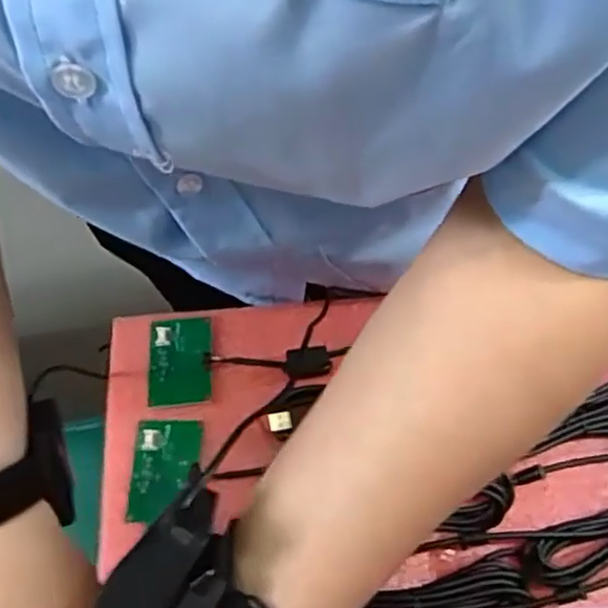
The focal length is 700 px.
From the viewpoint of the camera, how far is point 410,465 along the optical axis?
27.8cm

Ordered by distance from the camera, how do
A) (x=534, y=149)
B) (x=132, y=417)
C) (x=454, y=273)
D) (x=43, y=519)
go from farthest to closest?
(x=132, y=417)
(x=43, y=519)
(x=454, y=273)
(x=534, y=149)

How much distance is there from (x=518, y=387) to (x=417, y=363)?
41 mm

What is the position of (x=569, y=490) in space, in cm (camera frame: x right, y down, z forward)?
(17.8, 12.5, 45.3)

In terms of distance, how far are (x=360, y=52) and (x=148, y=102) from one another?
64 millimetres

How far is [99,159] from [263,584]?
18.7 centimetres

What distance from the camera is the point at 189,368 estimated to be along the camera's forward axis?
1.675ft

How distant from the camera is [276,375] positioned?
501mm

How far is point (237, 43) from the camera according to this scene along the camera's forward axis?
0.175 m

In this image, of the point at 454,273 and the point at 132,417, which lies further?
the point at 132,417

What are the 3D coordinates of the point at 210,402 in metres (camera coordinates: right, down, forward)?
(-0.065, 0.069, 0.496)

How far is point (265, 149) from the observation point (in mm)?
211

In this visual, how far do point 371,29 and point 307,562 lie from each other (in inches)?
8.29

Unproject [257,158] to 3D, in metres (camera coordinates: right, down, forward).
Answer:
(-0.014, -0.045, 0.218)

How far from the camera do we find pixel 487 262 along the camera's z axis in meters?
0.267

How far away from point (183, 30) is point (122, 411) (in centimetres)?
36.4

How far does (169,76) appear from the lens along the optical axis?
19.1 cm

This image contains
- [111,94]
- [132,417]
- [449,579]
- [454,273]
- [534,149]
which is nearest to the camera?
[111,94]

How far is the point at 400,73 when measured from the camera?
0.177m

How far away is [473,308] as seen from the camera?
0.881 feet

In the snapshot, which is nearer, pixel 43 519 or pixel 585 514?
pixel 43 519

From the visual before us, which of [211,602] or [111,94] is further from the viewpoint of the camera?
[211,602]

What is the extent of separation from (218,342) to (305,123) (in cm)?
34.2
